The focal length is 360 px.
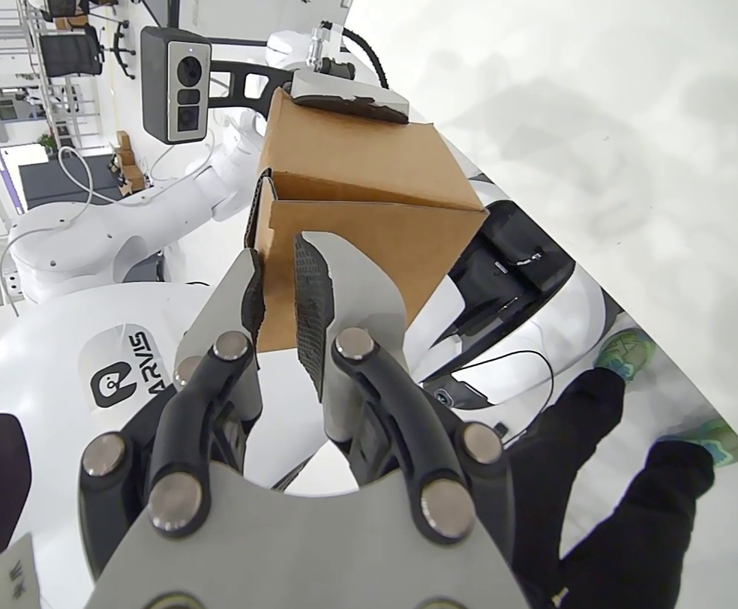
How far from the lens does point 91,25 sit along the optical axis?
2.96m

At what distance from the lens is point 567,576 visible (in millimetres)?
665

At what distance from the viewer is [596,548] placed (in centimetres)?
74.6

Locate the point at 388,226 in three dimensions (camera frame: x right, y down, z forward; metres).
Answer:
(0.007, -0.030, 0.139)

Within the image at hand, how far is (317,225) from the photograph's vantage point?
0.418ft

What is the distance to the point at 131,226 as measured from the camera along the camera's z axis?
1.389 ft

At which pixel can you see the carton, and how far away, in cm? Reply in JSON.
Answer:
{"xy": [364, 175], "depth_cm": 13.7}

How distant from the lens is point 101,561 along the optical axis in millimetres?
56

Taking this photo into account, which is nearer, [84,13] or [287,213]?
[287,213]

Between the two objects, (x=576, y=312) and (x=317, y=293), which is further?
(x=576, y=312)

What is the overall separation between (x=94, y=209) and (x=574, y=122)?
61.7cm

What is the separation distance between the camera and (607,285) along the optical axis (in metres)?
0.50

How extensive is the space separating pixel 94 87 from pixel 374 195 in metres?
5.70

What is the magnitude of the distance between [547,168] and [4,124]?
6.85 m

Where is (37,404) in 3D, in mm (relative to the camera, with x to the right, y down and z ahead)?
(-255, 80, 250)

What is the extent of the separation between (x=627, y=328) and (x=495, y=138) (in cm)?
91.8

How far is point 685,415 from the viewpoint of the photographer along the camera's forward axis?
3.637 feet

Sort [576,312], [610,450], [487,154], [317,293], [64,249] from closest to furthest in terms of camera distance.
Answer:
[317,293]
[64,249]
[487,154]
[576,312]
[610,450]
